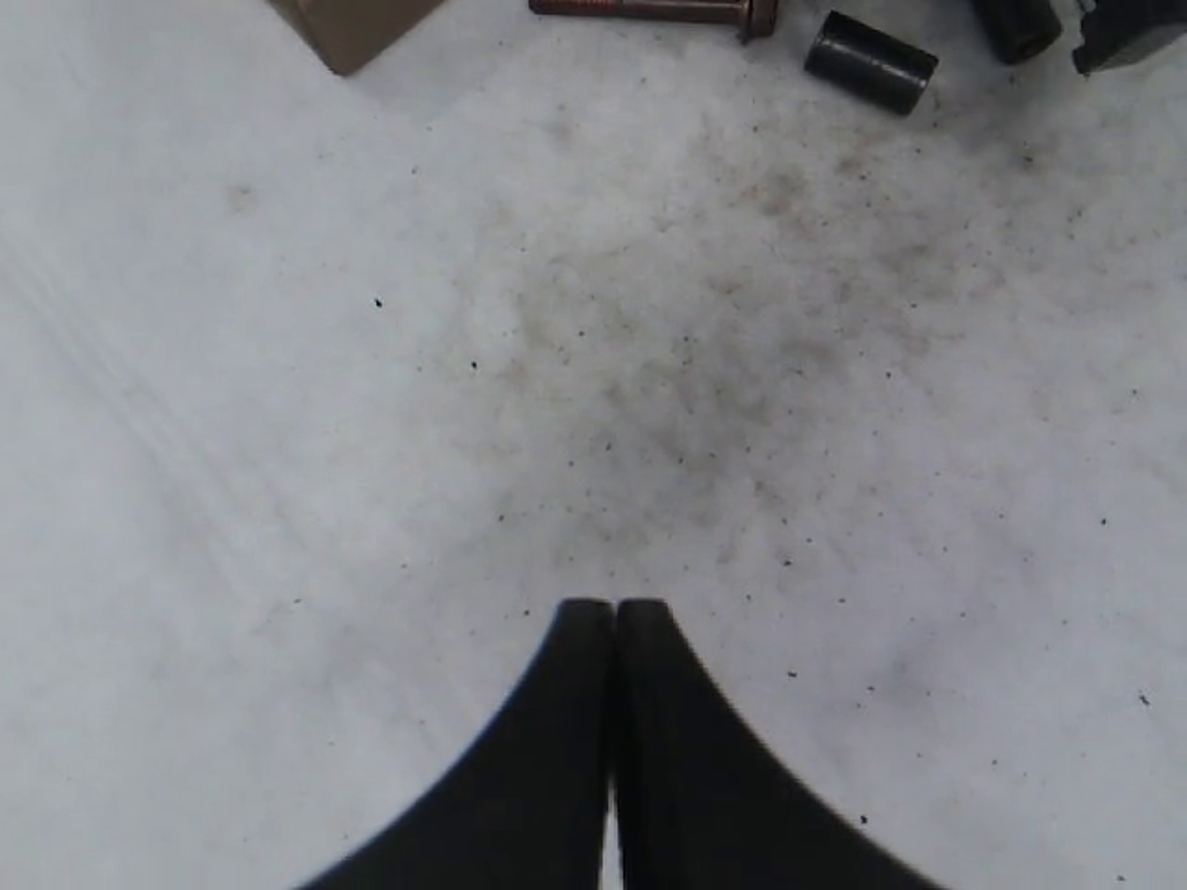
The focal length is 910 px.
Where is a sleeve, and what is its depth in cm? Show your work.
Location: (870, 63)
Endpoints: (817, 39), (924, 89)
Apparent span = √((924 - 817)² + (89 - 39)²) = 118 px
True span ≈ 3.3 cm
Distance from the camera = focal length · true span / apparent span = 910 · 3.3 / 118 = 25.4 cm
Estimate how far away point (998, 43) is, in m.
0.268
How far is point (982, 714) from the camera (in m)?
0.240
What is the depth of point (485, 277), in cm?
26.7
